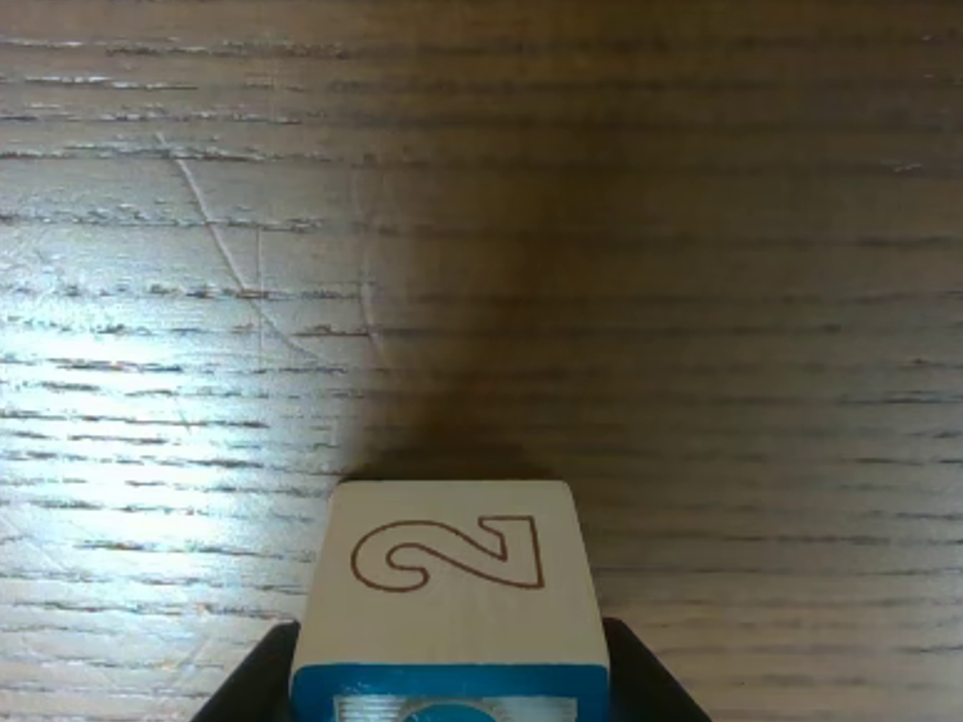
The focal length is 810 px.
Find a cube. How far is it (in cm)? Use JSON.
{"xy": [451, 656], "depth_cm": 7.3}
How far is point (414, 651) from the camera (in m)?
0.074
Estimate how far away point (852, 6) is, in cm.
7.5
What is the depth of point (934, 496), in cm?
9.9
